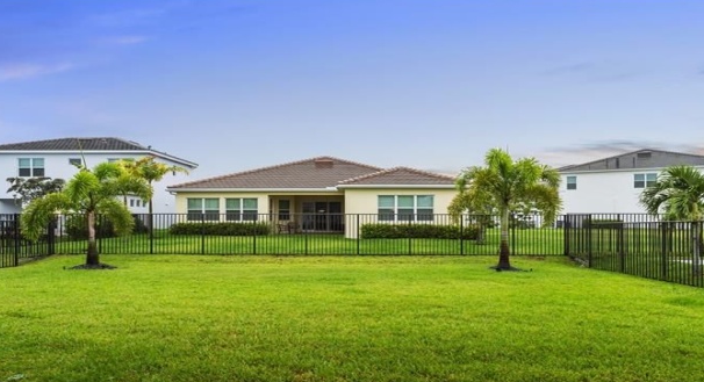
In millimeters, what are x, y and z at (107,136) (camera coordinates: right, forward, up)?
(-16732, 36715, 3678)

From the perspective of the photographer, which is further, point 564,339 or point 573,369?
point 564,339

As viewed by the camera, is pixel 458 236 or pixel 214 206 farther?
pixel 214 206

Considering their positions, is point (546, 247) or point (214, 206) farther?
point (214, 206)

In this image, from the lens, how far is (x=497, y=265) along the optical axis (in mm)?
13680

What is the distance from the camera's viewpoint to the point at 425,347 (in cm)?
525

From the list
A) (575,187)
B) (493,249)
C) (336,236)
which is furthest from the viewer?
(575,187)

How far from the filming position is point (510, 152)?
14.0 meters

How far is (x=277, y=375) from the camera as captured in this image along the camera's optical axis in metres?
4.38

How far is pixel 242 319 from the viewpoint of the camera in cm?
669

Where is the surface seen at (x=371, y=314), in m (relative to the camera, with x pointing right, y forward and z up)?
(0.26, 7.06, -1.67)

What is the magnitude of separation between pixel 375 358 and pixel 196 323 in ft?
8.74

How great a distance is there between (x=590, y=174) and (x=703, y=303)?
102ft

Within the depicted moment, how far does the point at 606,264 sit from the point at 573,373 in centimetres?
1006

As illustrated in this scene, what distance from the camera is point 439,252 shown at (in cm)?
1766

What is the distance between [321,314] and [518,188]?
856 cm

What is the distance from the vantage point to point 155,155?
3484 cm

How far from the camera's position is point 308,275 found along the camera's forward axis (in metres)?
11.7

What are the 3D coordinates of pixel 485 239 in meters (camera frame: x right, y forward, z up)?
(4.91, 19.34, -1.82)

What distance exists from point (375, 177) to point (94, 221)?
14.1m

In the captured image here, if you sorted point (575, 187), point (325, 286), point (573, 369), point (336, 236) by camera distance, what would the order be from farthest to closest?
point (575, 187)
point (336, 236)
point (325, 286)
point (573, 369)

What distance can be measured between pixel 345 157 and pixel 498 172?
1783 cm

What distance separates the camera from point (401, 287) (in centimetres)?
985
